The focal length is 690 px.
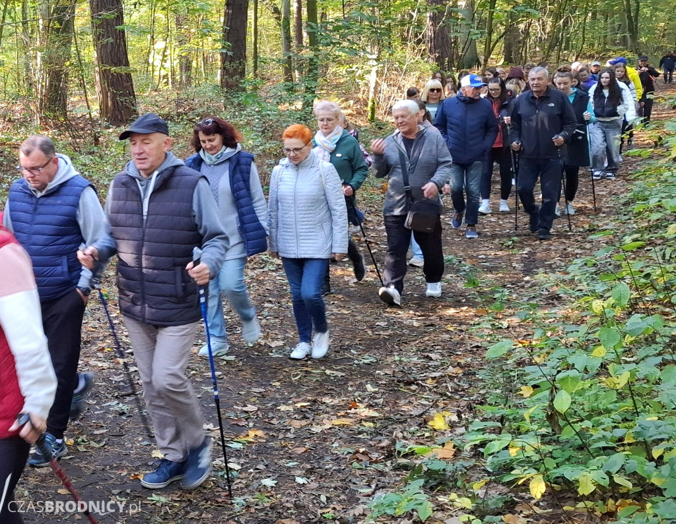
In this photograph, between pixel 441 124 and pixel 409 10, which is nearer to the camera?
pixel 441 124

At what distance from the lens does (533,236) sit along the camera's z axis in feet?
37.7

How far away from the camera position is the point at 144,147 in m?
4.25

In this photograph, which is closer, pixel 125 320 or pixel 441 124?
pixel 125 320

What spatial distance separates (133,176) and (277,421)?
2416 millimetres

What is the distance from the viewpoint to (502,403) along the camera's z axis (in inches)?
210

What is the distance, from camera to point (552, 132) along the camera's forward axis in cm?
1065

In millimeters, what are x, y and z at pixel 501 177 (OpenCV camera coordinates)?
(3187, -1648, 13438)

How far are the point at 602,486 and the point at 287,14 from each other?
67.6 ft

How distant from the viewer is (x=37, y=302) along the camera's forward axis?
2826mm

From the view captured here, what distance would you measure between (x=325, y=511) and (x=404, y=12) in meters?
20.1

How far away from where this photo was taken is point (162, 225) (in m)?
4.25

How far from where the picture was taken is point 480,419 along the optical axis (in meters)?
5.25

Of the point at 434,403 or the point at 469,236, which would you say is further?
the point at 469,236

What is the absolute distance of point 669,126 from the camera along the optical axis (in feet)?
27.9

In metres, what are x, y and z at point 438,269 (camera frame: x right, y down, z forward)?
(1.26, 0.10, 8.61)

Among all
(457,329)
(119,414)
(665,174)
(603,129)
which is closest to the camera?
(119,414)

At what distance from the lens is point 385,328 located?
7848 millimetres

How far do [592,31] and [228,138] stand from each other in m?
34.4

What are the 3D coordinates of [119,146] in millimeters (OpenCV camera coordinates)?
(-4194, -2221, 13242)

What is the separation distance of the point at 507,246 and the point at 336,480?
7072 millimetres

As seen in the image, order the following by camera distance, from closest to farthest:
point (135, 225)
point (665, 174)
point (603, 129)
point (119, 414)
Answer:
point (135, 225)
point (119, 414)
point (665, 174)
point (603, 129)

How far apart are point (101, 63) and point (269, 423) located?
12025 mm
